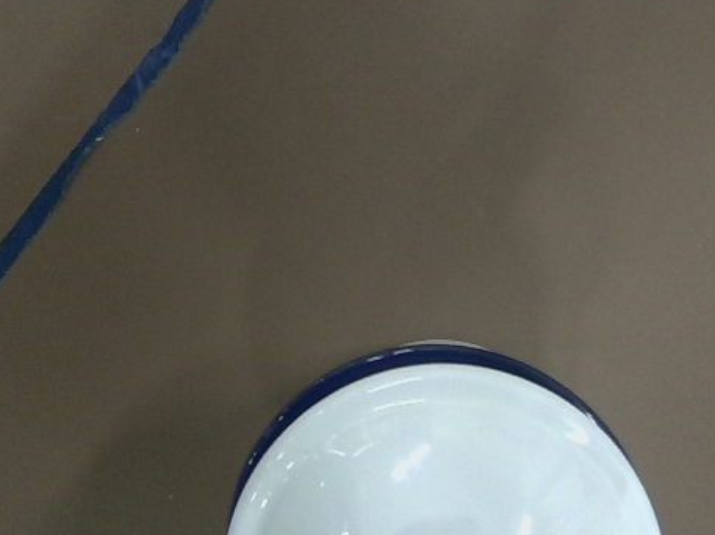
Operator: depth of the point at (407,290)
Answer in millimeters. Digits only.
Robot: 282
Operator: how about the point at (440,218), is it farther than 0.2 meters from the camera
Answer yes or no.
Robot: Yes
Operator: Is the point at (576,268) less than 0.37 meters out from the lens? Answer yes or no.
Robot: Yes
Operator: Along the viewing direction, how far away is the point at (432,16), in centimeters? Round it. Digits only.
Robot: 28
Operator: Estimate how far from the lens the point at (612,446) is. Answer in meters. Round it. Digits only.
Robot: 0.17
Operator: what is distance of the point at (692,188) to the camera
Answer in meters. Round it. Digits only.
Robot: 0.27
